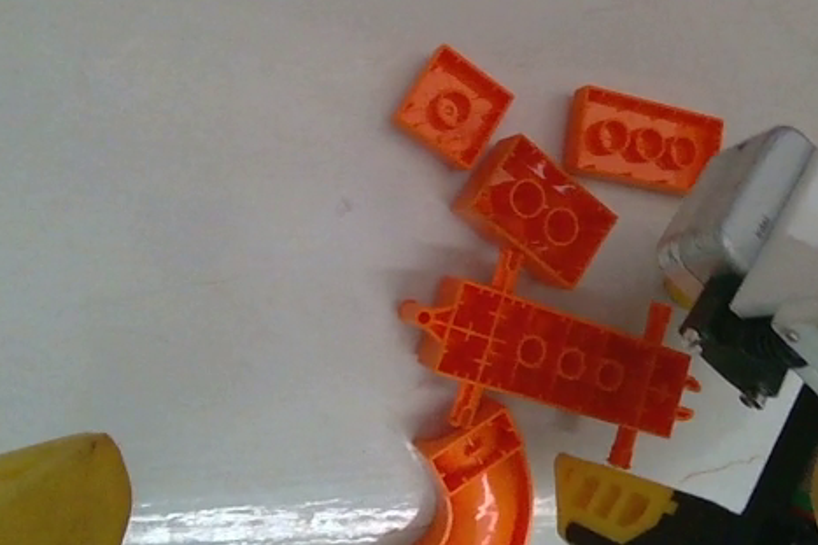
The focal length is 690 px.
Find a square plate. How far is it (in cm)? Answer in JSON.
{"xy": [452, 107], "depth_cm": 23.8}
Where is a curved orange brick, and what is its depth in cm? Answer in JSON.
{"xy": [472, 537], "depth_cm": 23.1}
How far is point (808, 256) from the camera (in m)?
0.13
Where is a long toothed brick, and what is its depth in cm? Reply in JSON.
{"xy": [554, 356], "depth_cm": 23.2}
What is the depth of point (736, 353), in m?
0.14
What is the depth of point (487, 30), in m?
0.25
